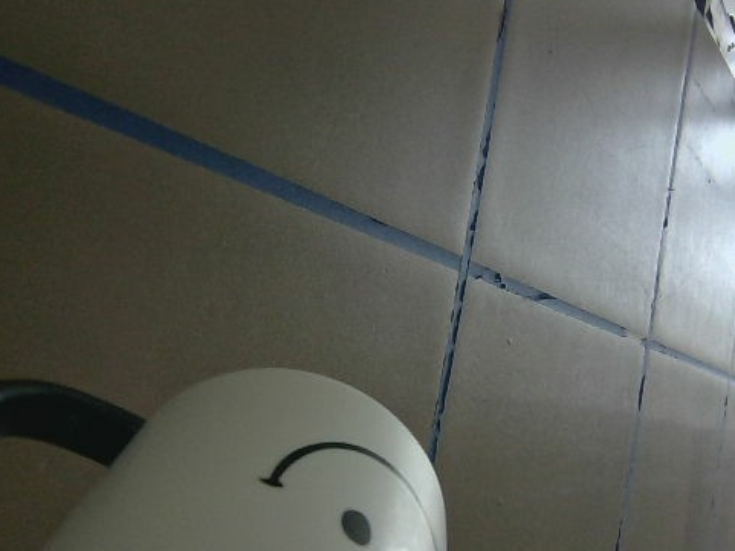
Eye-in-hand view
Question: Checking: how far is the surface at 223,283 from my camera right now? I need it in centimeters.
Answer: 32.4 centimeters

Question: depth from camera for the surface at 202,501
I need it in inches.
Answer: 4.6 inches

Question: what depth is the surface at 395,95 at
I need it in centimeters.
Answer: 40.7 centimeters

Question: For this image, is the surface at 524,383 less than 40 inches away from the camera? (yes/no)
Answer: yes

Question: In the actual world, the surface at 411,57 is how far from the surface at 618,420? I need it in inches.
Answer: 18.6 inches

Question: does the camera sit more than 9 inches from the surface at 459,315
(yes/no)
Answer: yes

